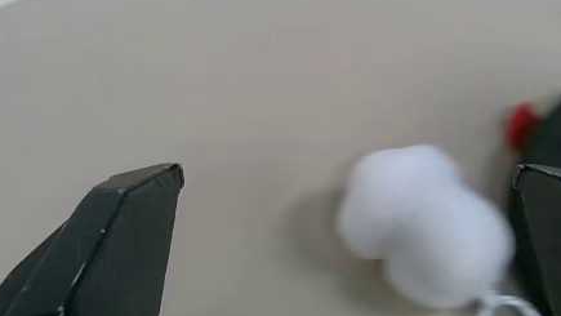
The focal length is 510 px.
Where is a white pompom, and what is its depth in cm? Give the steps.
Pixel: (442, 241)
Edge pixels: (358, 162), (488, 291)
Size in the image = sqrt((488 - 358)^2 + (291 - 162)^2) = 183 px
True size: about 7.1 cm
Distance = focal length * true size / size in the image = 510 * 7.1 / 183 = 19.8 cm
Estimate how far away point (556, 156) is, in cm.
23.0
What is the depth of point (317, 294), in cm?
19.2
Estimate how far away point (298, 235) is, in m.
0.209
